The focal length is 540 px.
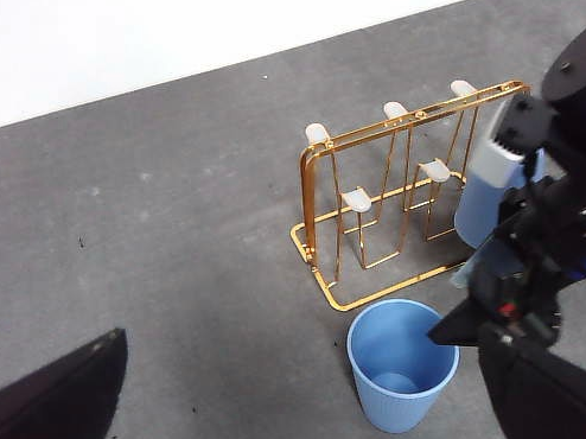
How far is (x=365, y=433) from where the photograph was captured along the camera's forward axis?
0.471m

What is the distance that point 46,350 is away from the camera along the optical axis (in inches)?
21.62

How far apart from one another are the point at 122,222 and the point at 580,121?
1.705 feet

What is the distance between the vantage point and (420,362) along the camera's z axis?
463mm

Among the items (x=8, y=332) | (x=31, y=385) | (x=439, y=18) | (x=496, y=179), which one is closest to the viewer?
(x=31, y=385)

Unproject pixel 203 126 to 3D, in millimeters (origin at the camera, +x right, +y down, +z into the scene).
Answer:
(-125, -130, 762)

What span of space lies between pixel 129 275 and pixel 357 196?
0.290 metres

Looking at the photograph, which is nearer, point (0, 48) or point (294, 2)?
point (0, 48)

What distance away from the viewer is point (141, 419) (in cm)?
49.5

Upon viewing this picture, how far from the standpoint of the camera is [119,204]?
674mm

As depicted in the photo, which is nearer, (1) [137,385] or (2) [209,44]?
(1) [137,385]

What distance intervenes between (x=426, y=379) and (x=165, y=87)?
1.926 ft

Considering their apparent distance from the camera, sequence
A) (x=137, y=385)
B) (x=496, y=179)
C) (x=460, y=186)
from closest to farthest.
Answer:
(x=496, y=179)
(x=137, y=385)
(x=460, y=186)

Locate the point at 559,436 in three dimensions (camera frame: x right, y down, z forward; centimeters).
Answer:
(4.9, 4.0, 9.8)

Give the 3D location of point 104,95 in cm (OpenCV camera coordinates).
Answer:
(-28.1, -18.5, 82.0)

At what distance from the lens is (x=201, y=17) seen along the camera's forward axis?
0.789 metres

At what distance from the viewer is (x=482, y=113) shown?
2.430ft

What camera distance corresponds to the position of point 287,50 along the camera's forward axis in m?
0.872

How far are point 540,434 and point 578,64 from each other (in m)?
0.233

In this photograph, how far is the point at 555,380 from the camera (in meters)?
0.098

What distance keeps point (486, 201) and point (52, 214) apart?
506 mm

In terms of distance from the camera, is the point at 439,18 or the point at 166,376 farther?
the point at 439,18

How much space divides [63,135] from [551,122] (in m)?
0.664
